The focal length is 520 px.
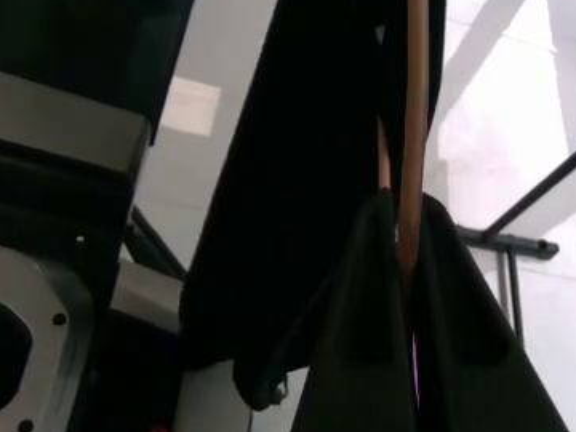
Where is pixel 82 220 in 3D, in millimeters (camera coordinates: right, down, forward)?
(-129, 3, 347)

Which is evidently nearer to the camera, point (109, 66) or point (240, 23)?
point (109, 66)

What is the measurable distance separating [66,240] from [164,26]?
0.17m

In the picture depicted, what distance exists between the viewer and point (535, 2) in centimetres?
173.0

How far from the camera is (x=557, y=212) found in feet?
4.39

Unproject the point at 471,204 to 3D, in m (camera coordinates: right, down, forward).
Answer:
(0.478, -0.031, 1.303)

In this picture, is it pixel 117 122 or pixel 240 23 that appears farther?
pixel 240 23

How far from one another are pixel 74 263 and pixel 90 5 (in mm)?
181

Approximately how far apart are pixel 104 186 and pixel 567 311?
3.964ft

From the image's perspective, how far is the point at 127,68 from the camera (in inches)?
14.62

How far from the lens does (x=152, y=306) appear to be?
79.8 centimetres

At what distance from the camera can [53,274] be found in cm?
32.0

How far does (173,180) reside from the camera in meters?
1.16

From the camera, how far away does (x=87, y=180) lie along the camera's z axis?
1.118 feet

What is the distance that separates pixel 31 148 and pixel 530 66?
5.294ft

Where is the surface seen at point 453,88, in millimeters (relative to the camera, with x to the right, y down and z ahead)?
(484, -372, 1467)

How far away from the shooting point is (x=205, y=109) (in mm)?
1262

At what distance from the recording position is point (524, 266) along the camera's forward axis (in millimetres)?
1238

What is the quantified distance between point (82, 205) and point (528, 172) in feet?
4.33

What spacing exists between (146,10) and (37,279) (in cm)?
20.4

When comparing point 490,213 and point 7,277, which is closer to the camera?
point 7,277
